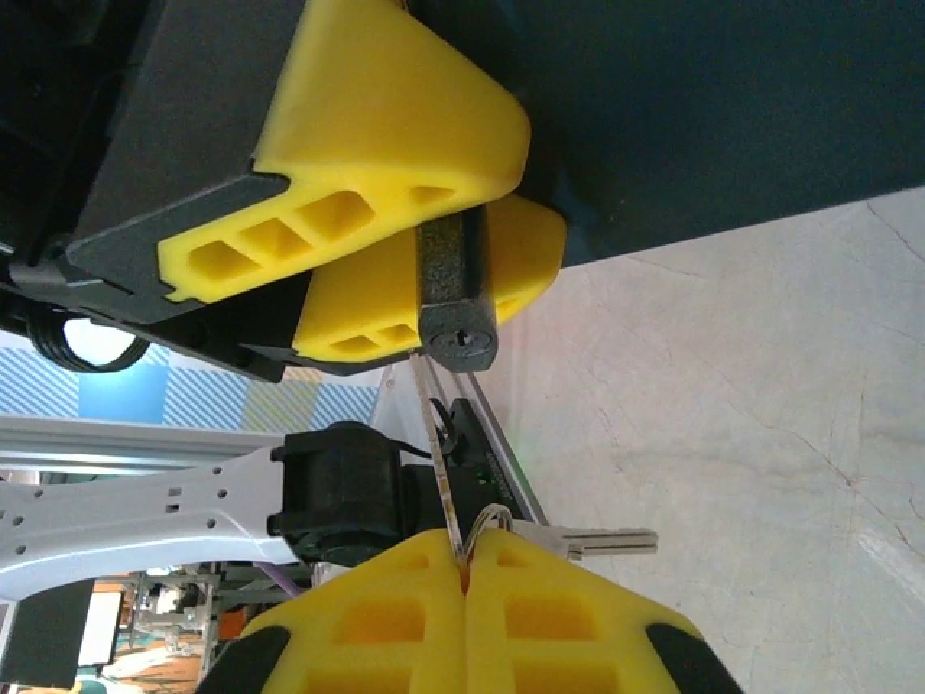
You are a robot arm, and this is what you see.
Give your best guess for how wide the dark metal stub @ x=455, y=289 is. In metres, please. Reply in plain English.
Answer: Width-wise, the dark metal stub @ x=455, y=289 comes in at 0.011 metres.
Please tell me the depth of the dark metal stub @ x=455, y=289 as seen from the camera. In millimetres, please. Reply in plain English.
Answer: Looking through the camera, the dark metal stub @ x=455, y=289 is about 88 millimetres away.
